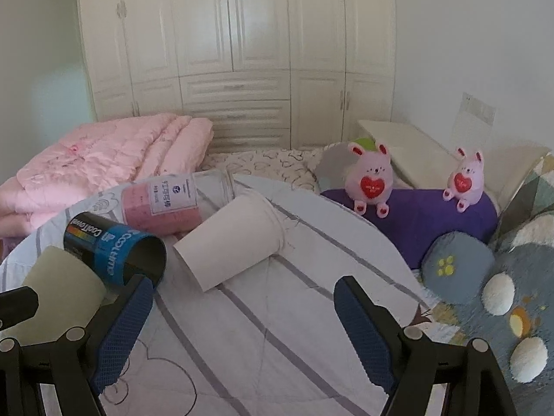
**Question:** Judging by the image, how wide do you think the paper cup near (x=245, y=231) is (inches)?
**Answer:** About 2.3 in across.

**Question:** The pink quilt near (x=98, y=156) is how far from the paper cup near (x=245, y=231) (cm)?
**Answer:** Somewhere around 101.0 cm.

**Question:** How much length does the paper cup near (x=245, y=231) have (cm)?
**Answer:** Probably 9.3 cm.

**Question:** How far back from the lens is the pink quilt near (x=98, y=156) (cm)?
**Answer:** Approximately 100.8 cm.

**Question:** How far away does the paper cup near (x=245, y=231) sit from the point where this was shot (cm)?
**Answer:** Somewhere near 24.0 cm.

